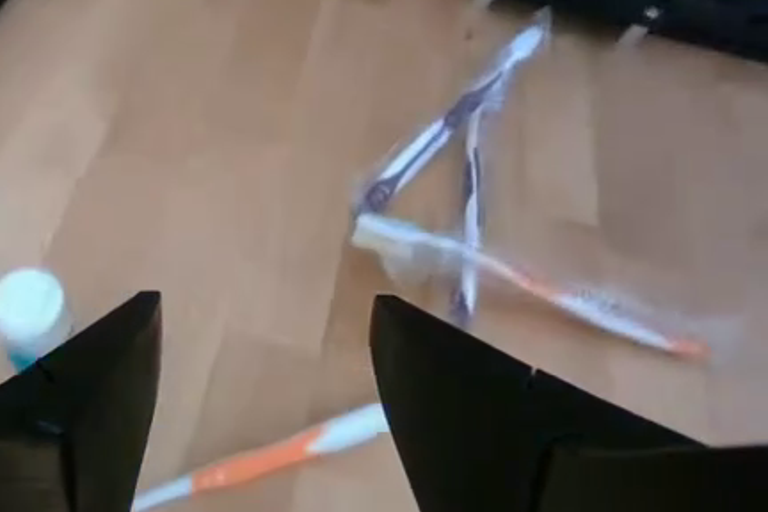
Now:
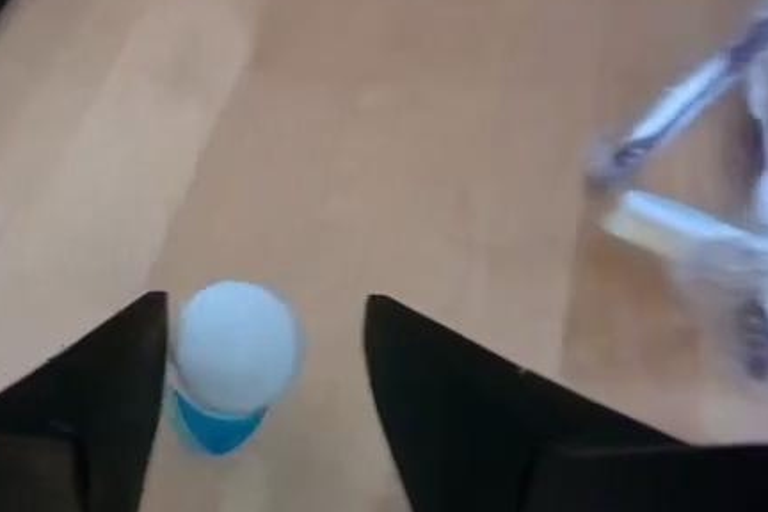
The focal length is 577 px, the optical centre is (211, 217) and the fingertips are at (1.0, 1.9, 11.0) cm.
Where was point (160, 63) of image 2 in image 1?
[38, 147]
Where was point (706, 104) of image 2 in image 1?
[434, 151]
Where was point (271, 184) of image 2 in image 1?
[117, 229]
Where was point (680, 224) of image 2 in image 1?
[395, 235]
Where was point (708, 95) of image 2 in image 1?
[434, 144]
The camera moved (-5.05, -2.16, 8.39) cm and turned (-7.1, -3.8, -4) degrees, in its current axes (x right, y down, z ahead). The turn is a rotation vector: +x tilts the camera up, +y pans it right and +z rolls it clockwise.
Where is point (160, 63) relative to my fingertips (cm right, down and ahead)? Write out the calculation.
Same point in image 1: (38, 147)
Lens distortion: small
Corrected for the turn = (38, 147) rotated by (7.1, 3.8, 4) degrees = (83, 64)
Disparity in x = 83 - 160 = -77 px
Pixels from centre = 83 - 211 = -128 px
Depth = (focal length · move right - pixels from centre · move ahead) / disparity = (577 · (-5.05) - (-128) · 8.39) / (-77) = (-2913.85 - (-1073.92)) / (-77) = -1839.93 / (-77) = 23.9 cm
Right of the camera = (x - centre x) · depth / focal length = (160 - 211) · 23.9 / 577 = -2.1 cm
Down from the camera = (y - centre y) · depth / focal length = (63 - 217) · 23.9 / 577 = -6.4 cm
Offset = (right, down, depth) - fingertips = (-2.1, -6.4, 23.9) - (1.0, 1.9, 11.0) = (-3.1, -8.3, 12.9) cm
If I closed now, would that point be between the fingertips? no
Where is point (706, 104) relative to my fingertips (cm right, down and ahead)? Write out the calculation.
Same point in image 1: (434, 151)
Lens distortion: small
Corrected for the turn = (434, 151) rotated by (7.1, 3.8, 4) degrees = (491, 92)
Disparity in x = 491 - 706 = -215 px
Pixels from centre = 491 - 211 = 280 px
Depth = (focal length · move right - pixels from centre · move ahead) / disparity = (577 · (-5.05) - 280 · 8.39) / (-215) = (-2913.85 - 2349.2) / (-215) = -5263.05 / (-215) = 24.5 cm
Right of the camera ≈ 21.3 cm
Down from the camera ≈ -4.9 cm
Offset = (right, down, depth) - fingertips = (21.3, -4.9, 24.5) - (1.0, 1.9, 11.0) = (20.3, -6.8, 13.5) cm
If I closed now, would that point be between the fingertips? no
